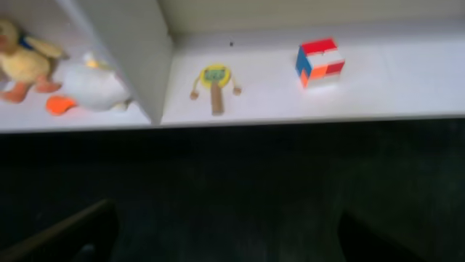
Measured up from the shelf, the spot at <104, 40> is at 159 mm.
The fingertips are 210 mm off the shelf.
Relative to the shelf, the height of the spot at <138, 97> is 71 mm.
